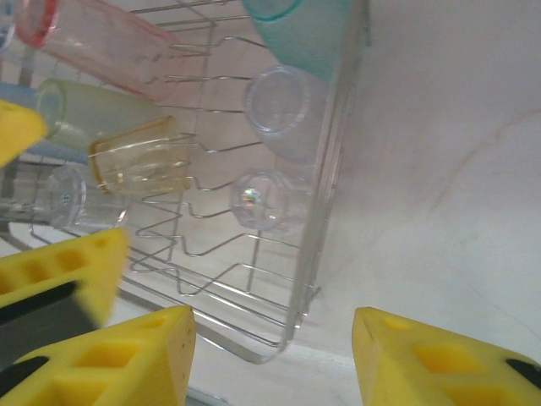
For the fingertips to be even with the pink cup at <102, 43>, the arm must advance 0.28 m.
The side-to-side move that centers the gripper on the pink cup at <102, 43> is 0.16 m to the left.
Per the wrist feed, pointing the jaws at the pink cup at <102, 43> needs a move up.
